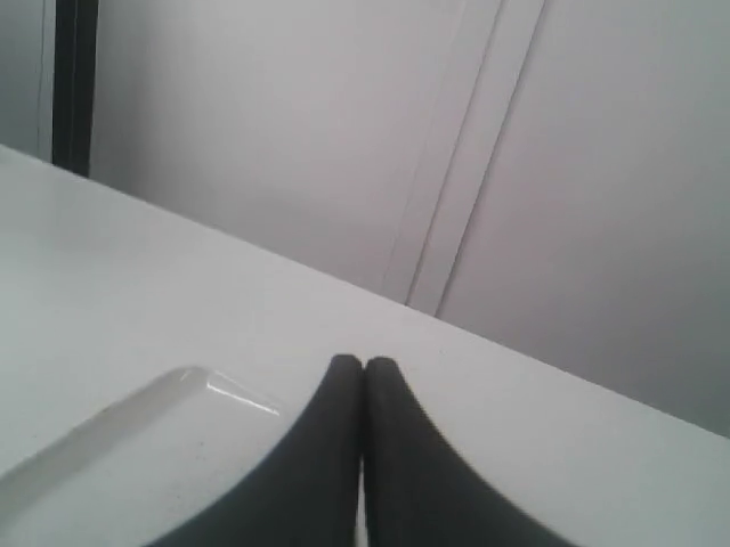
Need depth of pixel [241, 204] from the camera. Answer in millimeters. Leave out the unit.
1241
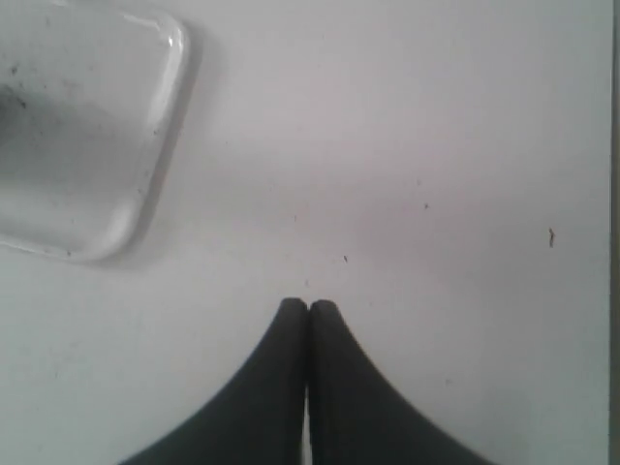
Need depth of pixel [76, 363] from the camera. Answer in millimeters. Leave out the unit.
315
